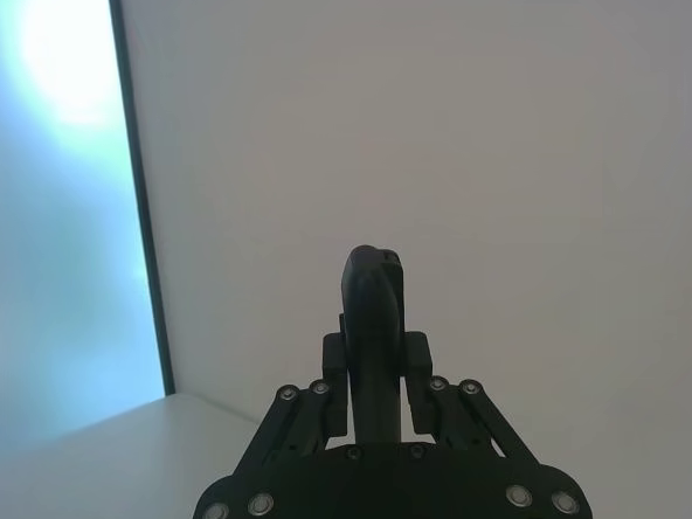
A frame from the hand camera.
Question: Is the separation between the spot at (531, 239) and the camera under 1000 mm?
Answer: Yep.

Question: depth from camera for the spot at (559, 435)
In mm, please. Digits only.
Answer: 451

Question: Tell me the distance between the camera and the spot at (249, 99). In mm, please. Digits only.
Answer: 686

Question: Could you tell me how far apart the spot at (195, 213) and the spot at (559, 435) really are in mm? Digits only.
Answer: 685

Question: Does the spot at (333, 365) sit beyond the 260 mm mark from the camera?
Answer: Nope.

Question: Can you tell how far the spot at (406, 484) is from the camera in mm? Digits only.
Answer: 104

